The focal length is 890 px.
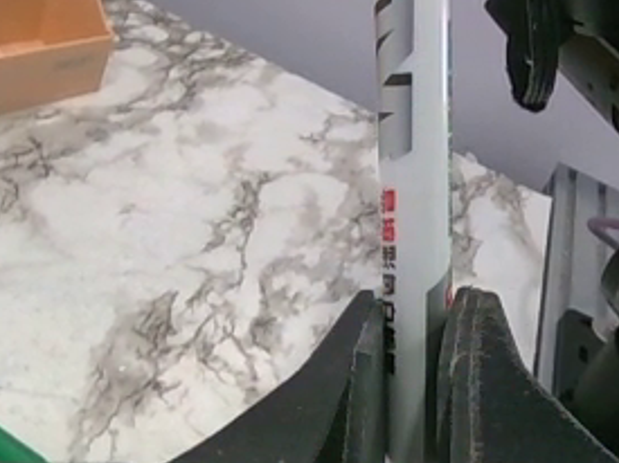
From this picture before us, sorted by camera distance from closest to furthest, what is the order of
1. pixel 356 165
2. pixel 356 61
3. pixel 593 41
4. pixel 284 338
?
pixel 593 41, pixel 284 338, pixel 356 165, pixel 356 61

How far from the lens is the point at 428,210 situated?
0.388 feet

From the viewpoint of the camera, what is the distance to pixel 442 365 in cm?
10.7

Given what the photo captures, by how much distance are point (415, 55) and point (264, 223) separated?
44.7 cm

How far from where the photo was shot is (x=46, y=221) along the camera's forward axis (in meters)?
0.492

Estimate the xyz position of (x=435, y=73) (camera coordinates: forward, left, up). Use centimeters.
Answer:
(11.2, -1.6, 2.0)

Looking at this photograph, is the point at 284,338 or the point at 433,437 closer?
the point at 433,437

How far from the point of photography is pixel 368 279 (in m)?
0.547

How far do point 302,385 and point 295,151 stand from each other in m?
0.535

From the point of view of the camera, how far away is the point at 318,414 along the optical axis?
0.094 metres

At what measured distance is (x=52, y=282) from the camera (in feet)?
1.511

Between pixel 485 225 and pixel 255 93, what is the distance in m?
0.199

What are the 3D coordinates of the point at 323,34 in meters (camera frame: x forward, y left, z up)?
(0.738, -0.012, 0.164)

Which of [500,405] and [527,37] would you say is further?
[527,37]

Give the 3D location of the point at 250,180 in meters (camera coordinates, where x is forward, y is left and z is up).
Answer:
(0.587, 0.036, 0.033)

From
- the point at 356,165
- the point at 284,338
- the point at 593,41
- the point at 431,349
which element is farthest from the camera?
the point at 356,165

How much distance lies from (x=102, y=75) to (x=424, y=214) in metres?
0.513

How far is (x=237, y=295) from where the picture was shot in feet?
1.630

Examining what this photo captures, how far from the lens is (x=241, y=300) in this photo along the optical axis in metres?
0.497

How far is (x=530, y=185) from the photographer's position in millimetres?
761

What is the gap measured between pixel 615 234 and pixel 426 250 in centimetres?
62.2

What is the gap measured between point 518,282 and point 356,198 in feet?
0.414
